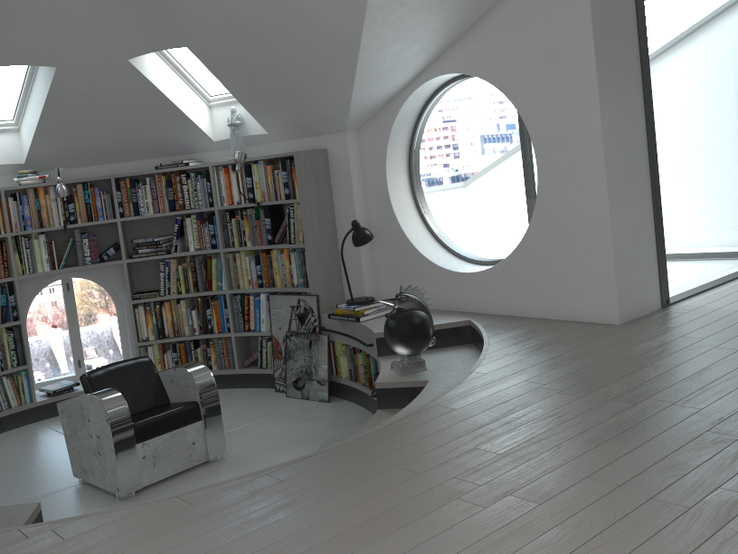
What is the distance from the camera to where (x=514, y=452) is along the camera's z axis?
128 inches

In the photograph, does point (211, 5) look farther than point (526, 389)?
Yes

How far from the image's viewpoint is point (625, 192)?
17.0 feet

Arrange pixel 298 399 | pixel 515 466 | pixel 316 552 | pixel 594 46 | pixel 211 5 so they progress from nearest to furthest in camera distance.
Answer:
1. pixel 316 552
2. pixel 515 466
3. pixel 594 46
4. pixel 211 5
5. pixel 298 399

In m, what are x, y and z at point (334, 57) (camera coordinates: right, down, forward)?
(-0.24, -1.50, 5.40)

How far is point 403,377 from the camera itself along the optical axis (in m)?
5.13

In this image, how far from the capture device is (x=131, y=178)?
7.28m

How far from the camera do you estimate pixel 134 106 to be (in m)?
6.69

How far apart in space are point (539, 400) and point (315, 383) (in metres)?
3.09

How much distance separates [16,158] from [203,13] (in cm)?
264

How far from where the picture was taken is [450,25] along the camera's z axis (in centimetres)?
540

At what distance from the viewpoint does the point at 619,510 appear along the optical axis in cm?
266

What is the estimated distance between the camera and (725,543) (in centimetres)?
239

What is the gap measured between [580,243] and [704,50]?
80.2 feet

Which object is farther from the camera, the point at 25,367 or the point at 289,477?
the point at 25,367

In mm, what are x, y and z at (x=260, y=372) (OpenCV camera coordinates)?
(-971, 854, 7205)

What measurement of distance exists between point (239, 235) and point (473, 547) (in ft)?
16.3

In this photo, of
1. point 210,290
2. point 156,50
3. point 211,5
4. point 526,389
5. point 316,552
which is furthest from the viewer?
point 210,290

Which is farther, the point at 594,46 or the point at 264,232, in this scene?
the point at 264,232

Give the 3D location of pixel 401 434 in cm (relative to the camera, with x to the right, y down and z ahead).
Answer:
(14, 69, 359)

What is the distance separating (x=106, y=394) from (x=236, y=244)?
2388 millimetres

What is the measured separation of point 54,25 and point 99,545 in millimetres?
4234

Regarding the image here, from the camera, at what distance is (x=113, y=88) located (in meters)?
6.44
